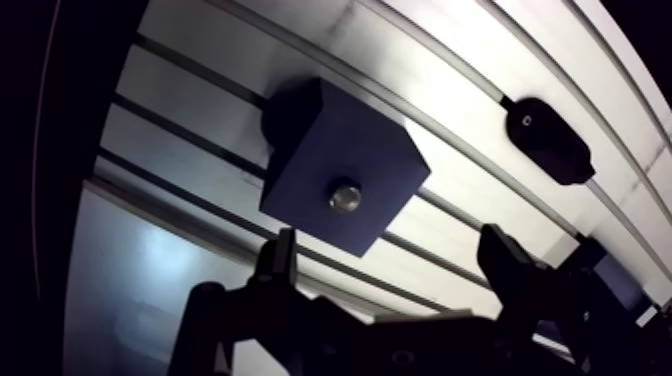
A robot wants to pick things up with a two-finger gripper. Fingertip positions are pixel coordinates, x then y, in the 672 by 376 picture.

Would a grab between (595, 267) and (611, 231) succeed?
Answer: Yes

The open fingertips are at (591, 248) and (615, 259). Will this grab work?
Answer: No

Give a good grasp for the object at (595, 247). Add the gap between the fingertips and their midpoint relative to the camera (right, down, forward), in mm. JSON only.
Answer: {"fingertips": [[589, 271], [617, 233]], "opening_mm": 55, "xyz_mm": [313, 68, 337]}

